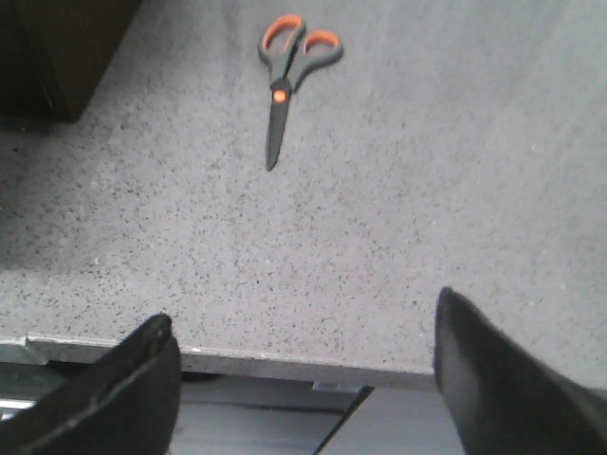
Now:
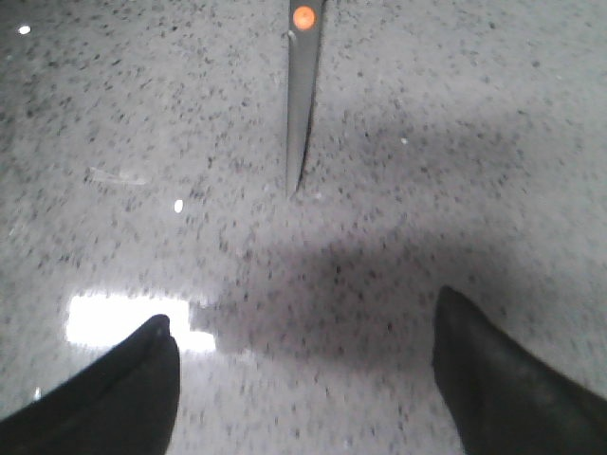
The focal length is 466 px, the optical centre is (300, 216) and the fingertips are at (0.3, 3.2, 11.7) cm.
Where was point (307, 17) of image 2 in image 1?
[281, 96]
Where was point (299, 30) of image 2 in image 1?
[277, 102]
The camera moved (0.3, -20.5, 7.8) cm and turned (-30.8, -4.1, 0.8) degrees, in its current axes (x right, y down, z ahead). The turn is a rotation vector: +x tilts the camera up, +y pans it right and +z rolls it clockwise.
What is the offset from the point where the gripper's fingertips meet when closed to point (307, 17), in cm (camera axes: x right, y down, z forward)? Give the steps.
Same point in image 1: (281, 96)
Lens distortion: small
With the camera's turn undone = (281, 96) rotated by (30.8, 4.1, -0.8) degrees = (310, -254)
Shift in y = -254 - 17 = -271 px
Pixels from centre = -254 - 216 = -470 px
Depth = (focal length * move down - pixels from centre * move ahead) / shift = (466 * (-20.5) - (-470) * 7.8) / (-271) = (-9553 - (-3666)) / (-271) = -5887 / (-271) = 21.7 cm
Right of the camera = (x - centre x) * depth / focal length = (307 - 300) * 21.7 / 466 = 0.3 cm
Down from the camera = (y - centre y) * depth / focal length = (17 - 216) * 21.7 / 466 = -9.3 cm
From the fingertips = (right, down, depth) - fingertips = (0.3, -9.3, 21.7) - (0.3, 3.2, 11.7) = (0.0, -12.5, 10.0) cm
Between the fingers? no
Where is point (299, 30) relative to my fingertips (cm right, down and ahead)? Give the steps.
Same point in image 1: (277, 102)
Lens distortion: small
With the camera's turn undone = (277, 102) rotated by (30.8, 4.1, -0.8) degrees = (305, -242)
Shift in y = -242 - 30 = -272 px
Pixels from centre = -242 - 216 = -458 px
Depth = (focal length * move down - pixels from centre * move ahead) / shift = (466 * (-20.5) - (-458) * 7.8) / (-272) = (-9553 - (-3572.4)) / (-272) = -5980.6 / (-272) = 22.0 cm
Right of the camera = (x - centre x) * depth / focal length = (299 - 300) * 22.0 / 466 = 0.0 cm
Down from the camera = (y - centre y) * depth / focal length = (30 - 216) * 22.0 / 466 = -8.8 cm
From the fingertips = (right, down, depth) - fingertips = (0.0, -8.8, 22.0) - (0.3, 3.2, 11.7) = (-0.3, -12.0, 10.3) cm
Between the fingers? no
